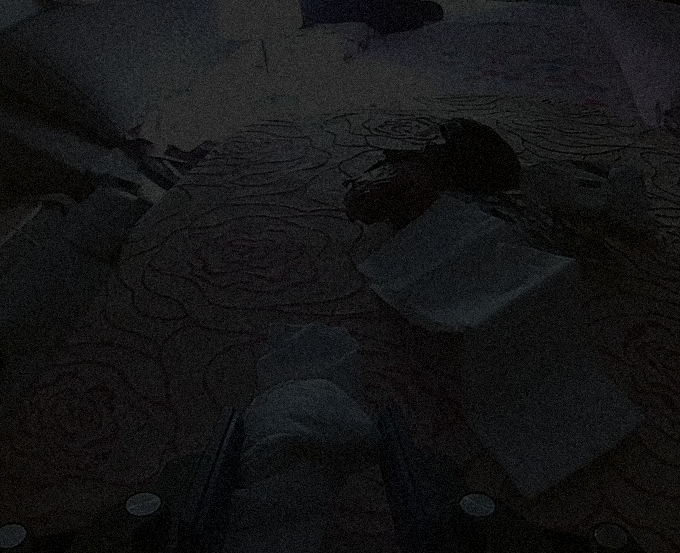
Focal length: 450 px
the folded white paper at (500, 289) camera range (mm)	157
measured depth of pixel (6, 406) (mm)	145
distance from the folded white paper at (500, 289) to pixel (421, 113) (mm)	280
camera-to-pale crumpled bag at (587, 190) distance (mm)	195
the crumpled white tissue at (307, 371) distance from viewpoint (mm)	128
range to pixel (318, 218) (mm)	276
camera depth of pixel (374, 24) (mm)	1382
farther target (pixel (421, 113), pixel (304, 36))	pixel (304, 36)
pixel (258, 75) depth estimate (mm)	1088
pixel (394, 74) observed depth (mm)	977
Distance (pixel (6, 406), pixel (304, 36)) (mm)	1279
